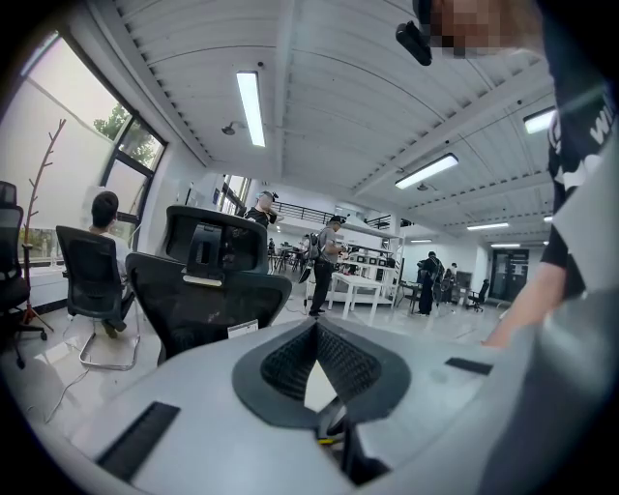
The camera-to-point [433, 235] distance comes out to 4.20 metres.
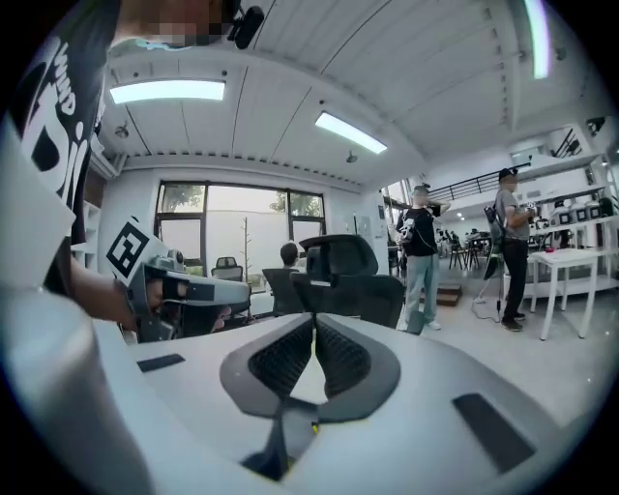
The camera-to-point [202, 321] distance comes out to 0.15 metres.
